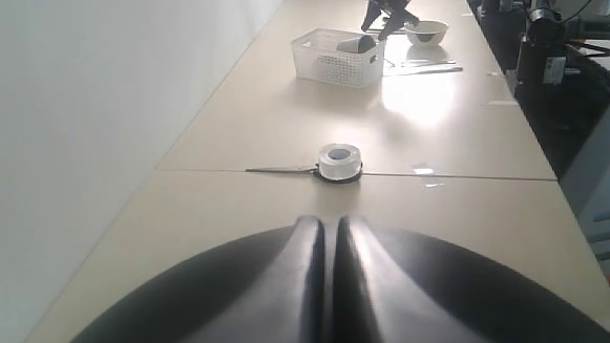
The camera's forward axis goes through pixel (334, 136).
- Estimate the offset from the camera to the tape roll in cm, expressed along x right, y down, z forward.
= (0.9, 3.8, 78.8)
